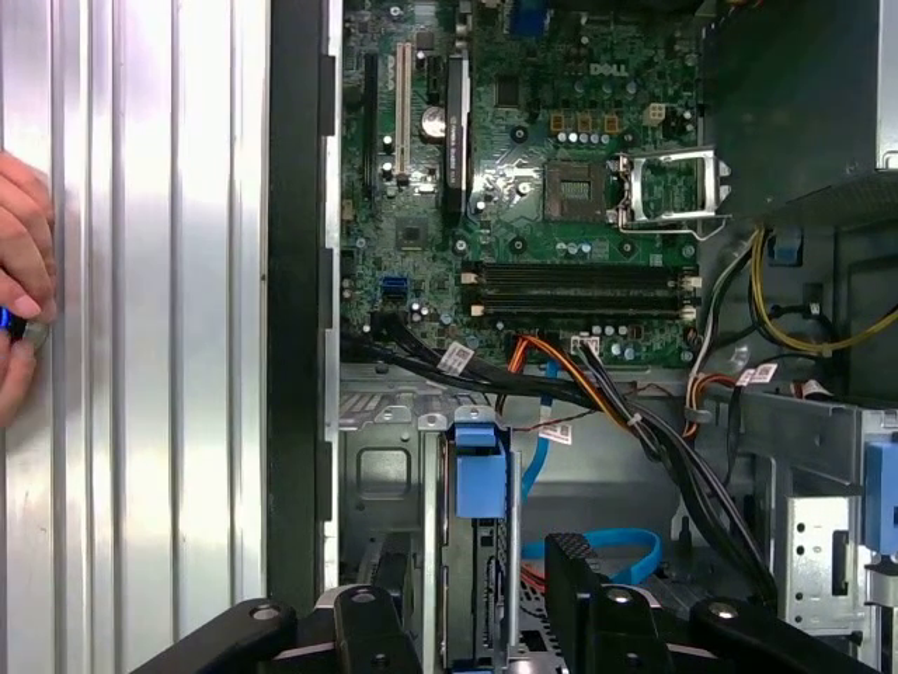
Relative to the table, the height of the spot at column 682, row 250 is 1.6 centimetres.
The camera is 39.3 centimetres above the table.
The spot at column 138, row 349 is 0.0 centimetres above the table.
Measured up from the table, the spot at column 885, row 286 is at 4.8 centimetres.
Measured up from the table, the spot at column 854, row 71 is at 14.4 centimetres.
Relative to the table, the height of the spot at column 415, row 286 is 2.0 centimetres.
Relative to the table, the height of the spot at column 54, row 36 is 0.0 centimetres.
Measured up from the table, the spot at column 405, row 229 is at 2.0 centimetres.
